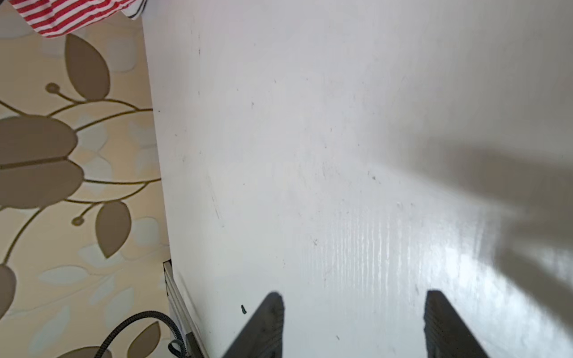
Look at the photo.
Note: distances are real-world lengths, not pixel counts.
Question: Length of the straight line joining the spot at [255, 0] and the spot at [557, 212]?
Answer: 197 millimetres

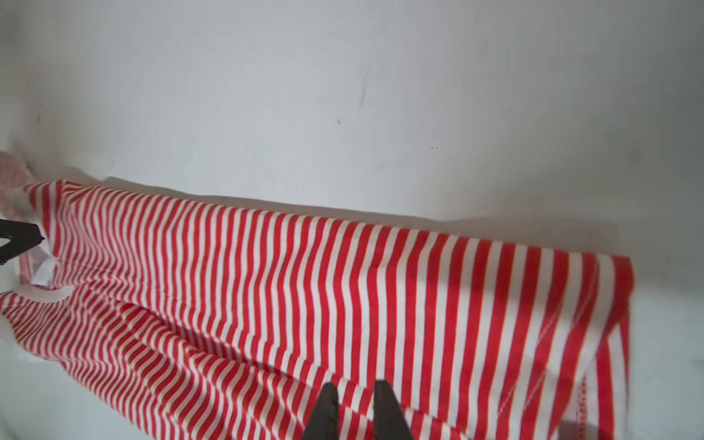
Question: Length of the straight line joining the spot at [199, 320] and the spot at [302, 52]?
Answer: 178 millimetres

